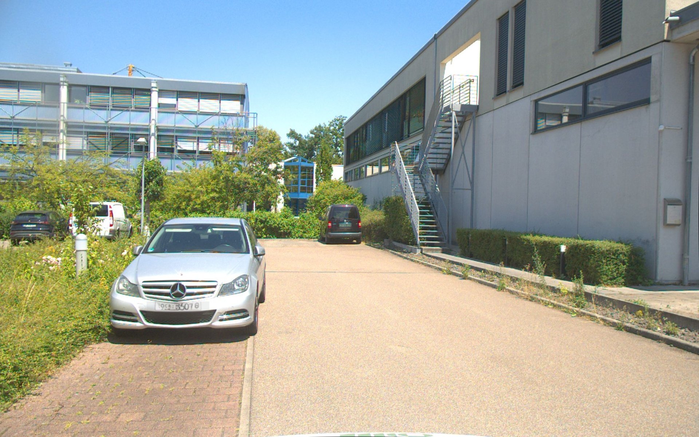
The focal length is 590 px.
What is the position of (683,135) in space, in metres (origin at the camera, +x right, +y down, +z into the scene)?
(6.70, -1.55, 11.99)

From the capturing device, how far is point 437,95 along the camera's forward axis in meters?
23.5

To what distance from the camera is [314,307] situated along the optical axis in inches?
390

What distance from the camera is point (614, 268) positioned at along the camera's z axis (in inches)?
466

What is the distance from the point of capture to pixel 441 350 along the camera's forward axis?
6.85 metres

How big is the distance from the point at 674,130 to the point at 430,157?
16.6m

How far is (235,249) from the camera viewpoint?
8.38 m

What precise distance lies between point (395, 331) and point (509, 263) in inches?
362

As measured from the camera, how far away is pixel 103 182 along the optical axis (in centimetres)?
3395

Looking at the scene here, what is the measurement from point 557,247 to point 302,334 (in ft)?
26.3

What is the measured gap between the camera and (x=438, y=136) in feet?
88.8

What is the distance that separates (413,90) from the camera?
106 ft

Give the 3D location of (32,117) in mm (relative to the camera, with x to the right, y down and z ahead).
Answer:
(-22239, -6412, 40580)

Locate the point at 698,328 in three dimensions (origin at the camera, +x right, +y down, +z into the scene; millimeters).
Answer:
(4568, 1438, 7826)

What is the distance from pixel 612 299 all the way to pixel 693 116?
465 centimetres

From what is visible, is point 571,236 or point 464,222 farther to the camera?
point 464,222

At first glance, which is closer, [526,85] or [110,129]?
[526,85]

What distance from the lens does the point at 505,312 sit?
965cm

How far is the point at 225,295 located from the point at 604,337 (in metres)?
4.98

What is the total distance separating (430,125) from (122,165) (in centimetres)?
2606

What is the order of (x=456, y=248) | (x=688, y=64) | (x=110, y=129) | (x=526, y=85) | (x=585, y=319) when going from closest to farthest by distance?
(x=585, y=319), (x=688, y=64), (x=526, y=85), (x=456, y=248), (x=110, y=129)

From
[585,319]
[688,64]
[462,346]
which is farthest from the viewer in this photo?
[688,64]

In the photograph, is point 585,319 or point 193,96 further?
point 193,96
